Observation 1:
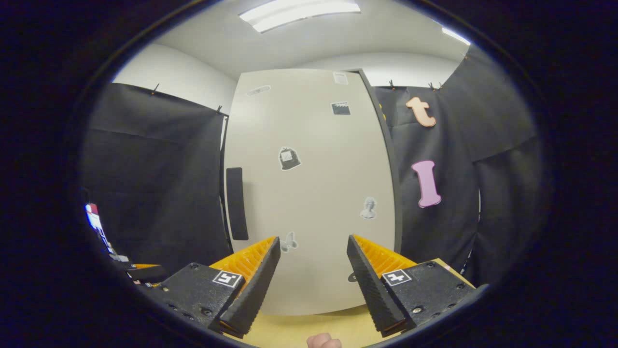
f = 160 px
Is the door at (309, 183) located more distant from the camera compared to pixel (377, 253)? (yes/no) Yes.
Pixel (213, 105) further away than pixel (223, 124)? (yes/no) Yes.
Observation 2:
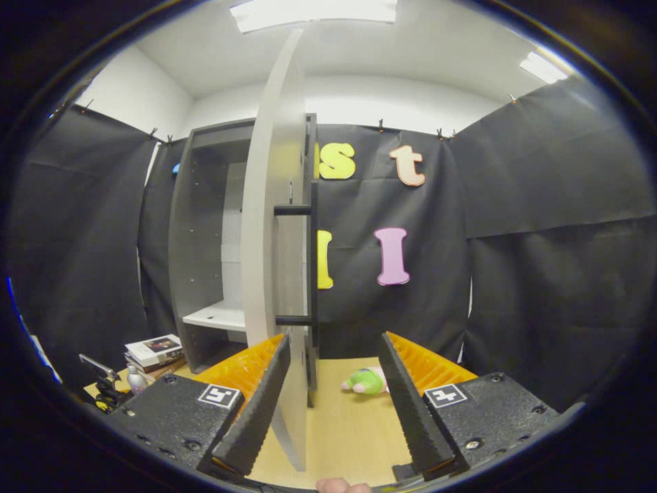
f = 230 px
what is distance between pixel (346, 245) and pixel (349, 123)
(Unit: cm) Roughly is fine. About 83 centimeters.
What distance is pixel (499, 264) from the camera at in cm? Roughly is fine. About 78 centimeters.
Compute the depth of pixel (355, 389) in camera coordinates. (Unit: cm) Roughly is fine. About 58 centimeters.
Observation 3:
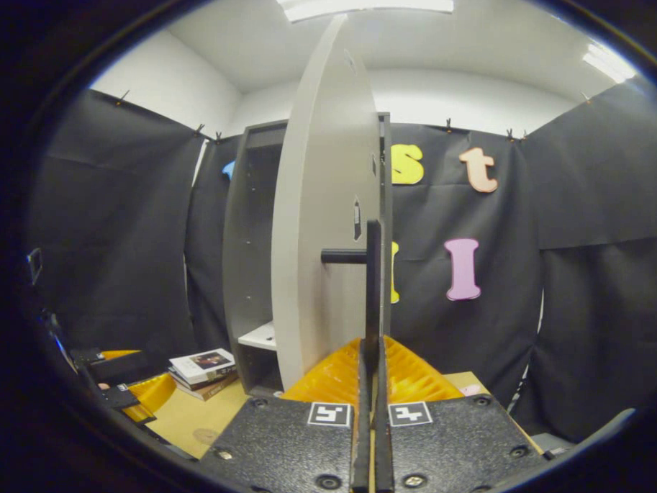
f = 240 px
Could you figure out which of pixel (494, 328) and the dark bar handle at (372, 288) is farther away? Pixel (494, 328).
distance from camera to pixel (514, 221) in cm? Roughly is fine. About 81 centimeters.
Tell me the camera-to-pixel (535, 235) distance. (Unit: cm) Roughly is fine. About 76 centimeters.
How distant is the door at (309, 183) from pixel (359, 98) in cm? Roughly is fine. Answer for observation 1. About 29 centimeters.
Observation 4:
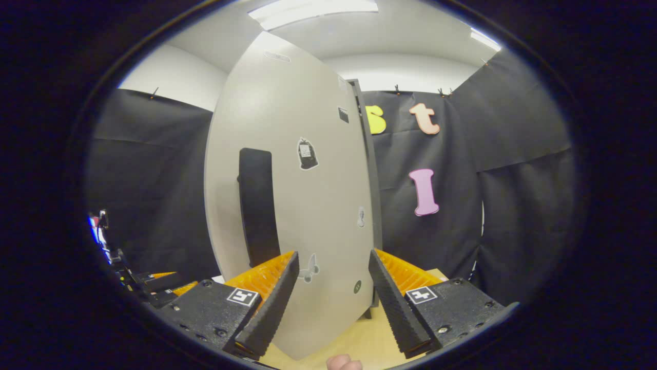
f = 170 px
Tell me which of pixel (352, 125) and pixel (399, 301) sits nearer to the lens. Pixel (399, 301).
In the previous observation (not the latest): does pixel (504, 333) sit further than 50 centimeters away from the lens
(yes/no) Yes.
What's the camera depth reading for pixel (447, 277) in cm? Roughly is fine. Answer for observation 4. About 72 centimeters.
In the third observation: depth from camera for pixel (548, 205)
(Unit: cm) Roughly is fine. About 68 centimeters.
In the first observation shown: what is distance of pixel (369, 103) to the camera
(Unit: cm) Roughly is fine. About 34 centimeters.
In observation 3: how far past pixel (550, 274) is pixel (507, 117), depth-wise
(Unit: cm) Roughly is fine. About 23 centimeters.
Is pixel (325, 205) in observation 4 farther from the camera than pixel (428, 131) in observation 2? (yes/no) No.
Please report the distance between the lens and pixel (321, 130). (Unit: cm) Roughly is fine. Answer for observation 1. About 32 centimeters.
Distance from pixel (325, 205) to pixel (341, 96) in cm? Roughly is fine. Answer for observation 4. About 32 centimeters.
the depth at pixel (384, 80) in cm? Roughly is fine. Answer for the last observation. About 101 centimeters.
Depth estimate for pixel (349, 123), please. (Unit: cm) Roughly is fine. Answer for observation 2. About 111 centimeters.
